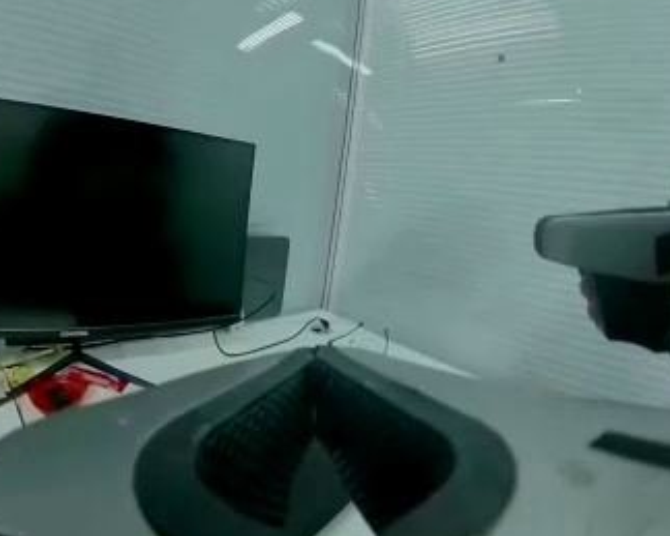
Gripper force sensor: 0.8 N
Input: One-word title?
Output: Workspace
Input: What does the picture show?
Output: A gripper-mounted camera looks over a white desk with a switched-off black monitor, loose cables and a red item, beside pale walls with horizontal stripes.
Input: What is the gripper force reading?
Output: 0.8 N
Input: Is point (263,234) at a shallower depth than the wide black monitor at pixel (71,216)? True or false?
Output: False
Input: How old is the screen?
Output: Can't tell from the photo.
